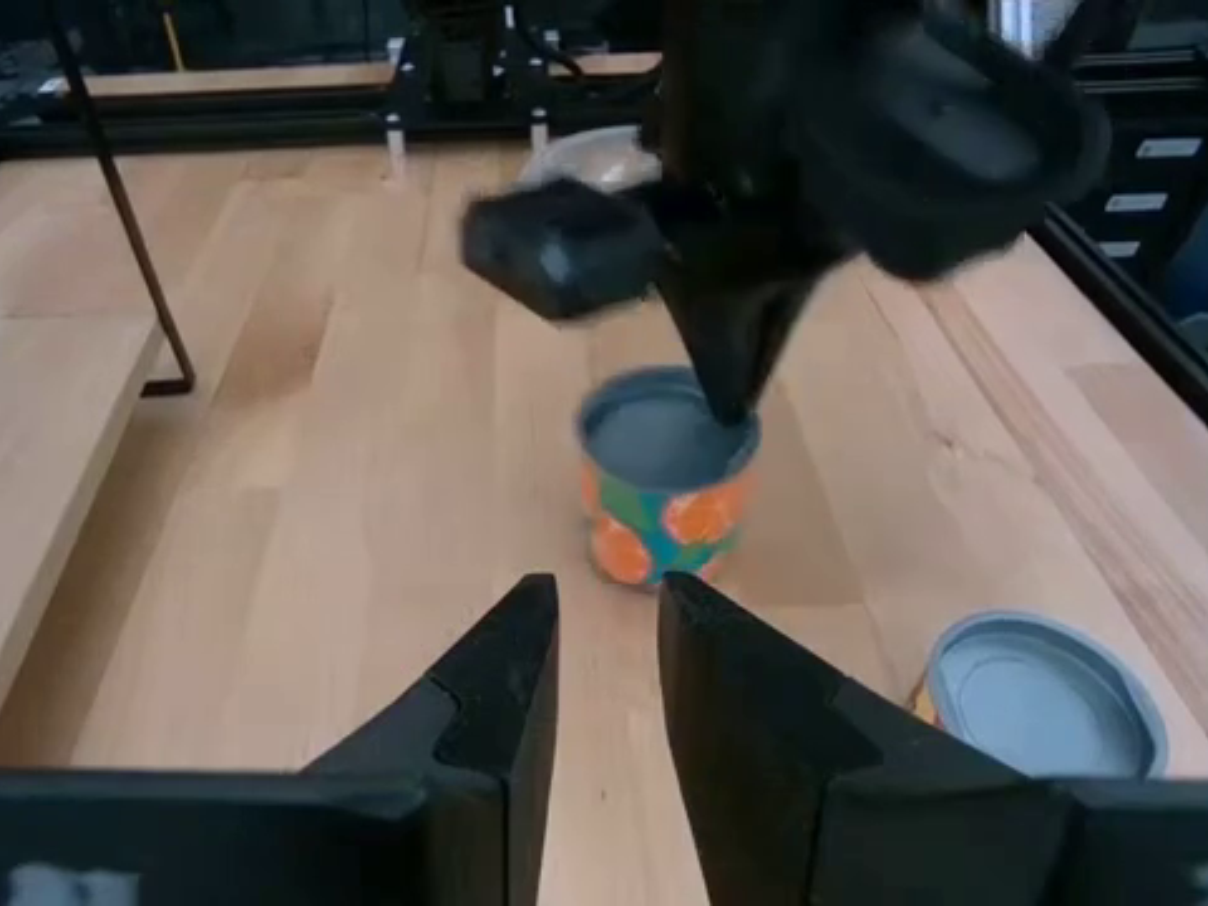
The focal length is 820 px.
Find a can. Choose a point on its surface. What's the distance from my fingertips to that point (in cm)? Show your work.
Where the fingertips would meet: at (603, 604), depth ≈ 11.0 cm
Can: at (668, 456), depth ≈ 29.4 cm
Forward = object depth - fingertip depth = 29.4 - 11.0 = 18.4 cm
Right of the fingertips ≈ 4.0 cm
Down from the fingertips ≈ -2.1 cm
Straight-line distance = √(forward² + right² + down²) = √(18.4² + 4.0² + (-2.1)²) = 18.9 cm
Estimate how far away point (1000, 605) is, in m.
0.303
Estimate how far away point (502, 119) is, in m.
0.597
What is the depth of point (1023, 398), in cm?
38.7
